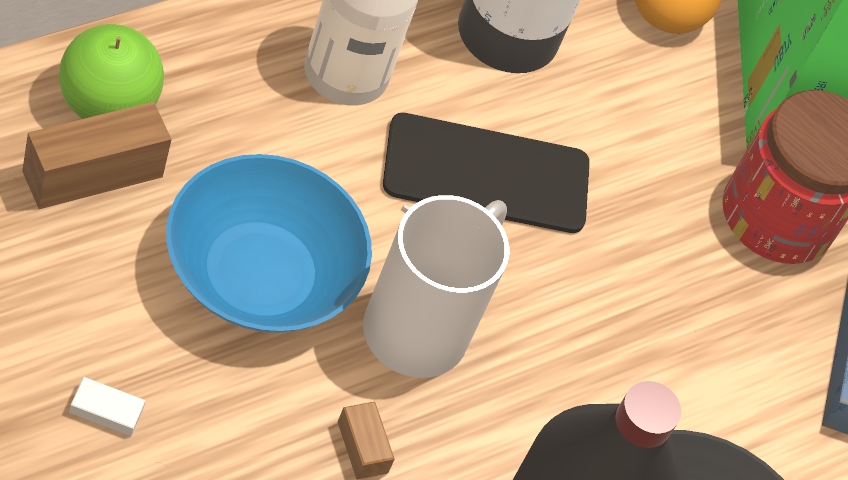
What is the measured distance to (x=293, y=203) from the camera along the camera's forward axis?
62.48 inches

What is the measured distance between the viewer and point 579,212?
64.74 inches

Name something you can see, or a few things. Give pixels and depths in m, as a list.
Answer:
- block (365,440): 1.496 m

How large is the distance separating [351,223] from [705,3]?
1.089 feet

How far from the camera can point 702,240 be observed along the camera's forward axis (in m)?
1.665

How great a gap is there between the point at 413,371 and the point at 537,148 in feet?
0.683

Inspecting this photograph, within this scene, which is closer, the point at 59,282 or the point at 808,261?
the point at 59,282

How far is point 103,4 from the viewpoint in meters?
2.501

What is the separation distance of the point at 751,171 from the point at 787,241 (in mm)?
56

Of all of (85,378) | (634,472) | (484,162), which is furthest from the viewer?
(484,162)

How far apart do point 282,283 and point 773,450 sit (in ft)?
1.125

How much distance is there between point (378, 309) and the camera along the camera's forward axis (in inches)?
60.17

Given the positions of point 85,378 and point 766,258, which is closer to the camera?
point 85,378

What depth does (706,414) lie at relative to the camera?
158.9 cm

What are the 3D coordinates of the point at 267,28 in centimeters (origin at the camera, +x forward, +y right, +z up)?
(168.0, -11.0, 14.8)

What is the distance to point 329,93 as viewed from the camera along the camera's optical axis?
5.425 feet

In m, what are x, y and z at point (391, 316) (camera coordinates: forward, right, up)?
(1.515, -0.021, -0.048)

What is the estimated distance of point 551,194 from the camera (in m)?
1.647
